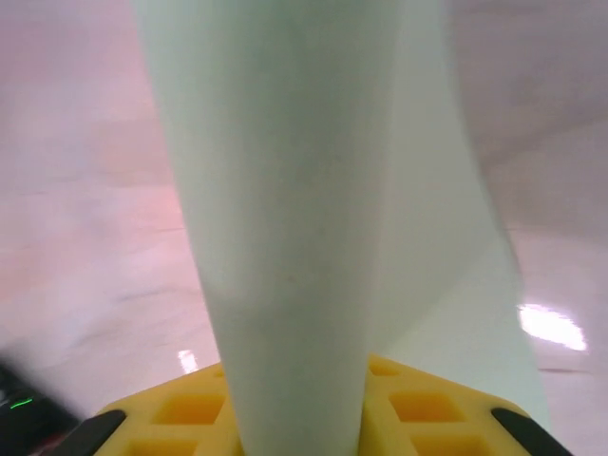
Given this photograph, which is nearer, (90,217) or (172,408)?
(172,408)

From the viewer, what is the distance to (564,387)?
0.12 meters

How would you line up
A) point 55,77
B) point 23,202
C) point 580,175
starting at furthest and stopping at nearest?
1. point 23,202
2. point 55,77
3. point 580,175

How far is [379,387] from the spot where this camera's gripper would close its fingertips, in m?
0.03

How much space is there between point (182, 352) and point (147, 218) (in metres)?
0.09

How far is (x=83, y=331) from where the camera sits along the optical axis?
12.00 inches

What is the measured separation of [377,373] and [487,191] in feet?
0.23

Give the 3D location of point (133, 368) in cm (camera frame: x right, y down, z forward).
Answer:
(-12.6, 10.5, 28.1)

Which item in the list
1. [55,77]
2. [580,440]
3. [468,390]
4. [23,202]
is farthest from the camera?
[23,202]

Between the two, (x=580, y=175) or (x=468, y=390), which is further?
(x=580, y=175)

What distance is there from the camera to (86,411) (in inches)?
14.55

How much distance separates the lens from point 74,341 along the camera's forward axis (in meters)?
0.32

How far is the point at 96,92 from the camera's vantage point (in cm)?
19.3

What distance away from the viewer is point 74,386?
1.185 feet

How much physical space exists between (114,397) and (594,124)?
0.37 metres

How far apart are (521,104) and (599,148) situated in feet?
0.08

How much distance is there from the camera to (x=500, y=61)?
103mm

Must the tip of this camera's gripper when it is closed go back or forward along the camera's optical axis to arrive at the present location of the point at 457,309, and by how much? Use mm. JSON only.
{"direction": "forward", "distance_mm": 42}

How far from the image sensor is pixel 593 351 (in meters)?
0.12

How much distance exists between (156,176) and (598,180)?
18.1 centimetres

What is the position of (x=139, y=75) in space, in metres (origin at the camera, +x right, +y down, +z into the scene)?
(-0.075, -0.072, 0.174)

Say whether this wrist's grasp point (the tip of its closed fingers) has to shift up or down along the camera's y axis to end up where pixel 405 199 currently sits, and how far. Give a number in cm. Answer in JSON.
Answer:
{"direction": "up", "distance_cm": 4.5}

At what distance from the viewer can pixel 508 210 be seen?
0.12 metres

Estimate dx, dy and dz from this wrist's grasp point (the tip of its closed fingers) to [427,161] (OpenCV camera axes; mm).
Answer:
(40, -57, 29)

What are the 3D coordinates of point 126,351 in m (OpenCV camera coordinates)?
(-0.129, 0.091, 0.277)

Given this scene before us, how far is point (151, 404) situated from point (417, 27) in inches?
4.66

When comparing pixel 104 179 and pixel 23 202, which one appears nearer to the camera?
pixel 104 179
